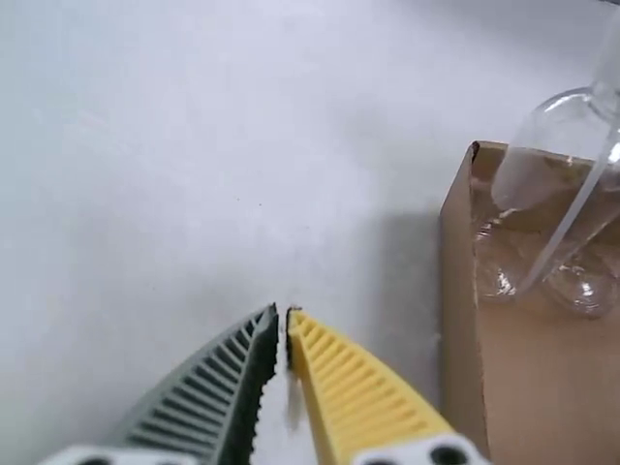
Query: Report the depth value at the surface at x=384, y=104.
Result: The surface at x=384, y=104 has a depth from the camera of 23 centimeters.
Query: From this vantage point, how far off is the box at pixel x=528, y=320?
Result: The camera depth at the box at pixel x=528, y=320 is 18 centimeters.
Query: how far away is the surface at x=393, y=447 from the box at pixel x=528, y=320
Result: The distance separating the box at pixel x=528, y=320 and the surface at x=393, y=447 is roughly 13 centimeters.
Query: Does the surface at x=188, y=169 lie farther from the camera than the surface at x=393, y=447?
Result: Yes.
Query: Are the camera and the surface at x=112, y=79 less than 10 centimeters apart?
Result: No.
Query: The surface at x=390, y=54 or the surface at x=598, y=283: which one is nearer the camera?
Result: The nearer to the camera, of the surface at x=390, y=54 and the surface at x=598, y=283, is the surface at x=598, y=283.
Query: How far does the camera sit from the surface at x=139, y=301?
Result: Measured from the camera, the surface at x=139, y=301 is 17 centimeters away.
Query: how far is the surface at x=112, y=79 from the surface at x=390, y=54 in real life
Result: distance from the surface at x=390, y=54 to the surface at x=112, y=79 is roughly 15 centimeters
